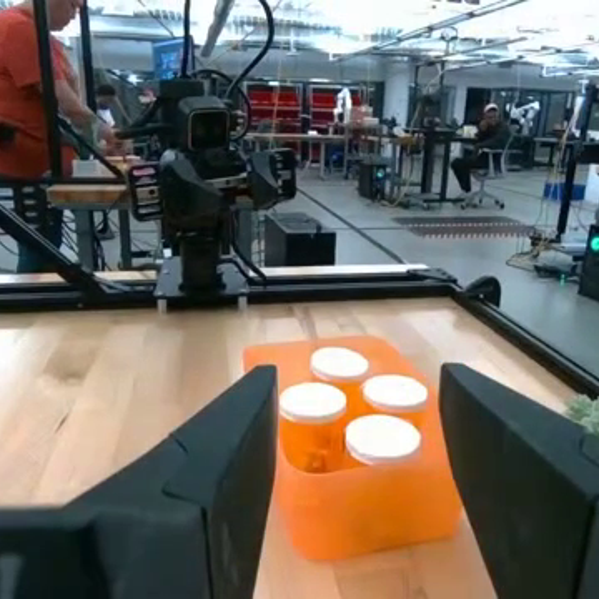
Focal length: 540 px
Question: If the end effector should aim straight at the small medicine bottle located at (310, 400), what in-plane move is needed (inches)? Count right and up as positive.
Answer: (-0.7, -5.6)

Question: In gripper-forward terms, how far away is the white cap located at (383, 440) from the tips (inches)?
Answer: 7.2

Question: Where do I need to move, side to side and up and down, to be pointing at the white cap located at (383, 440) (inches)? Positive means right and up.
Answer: (1.1, -5.5)

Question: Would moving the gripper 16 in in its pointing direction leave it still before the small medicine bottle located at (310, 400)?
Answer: No.

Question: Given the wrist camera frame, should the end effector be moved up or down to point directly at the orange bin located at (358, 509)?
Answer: down

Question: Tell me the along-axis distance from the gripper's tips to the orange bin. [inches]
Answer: 6.0

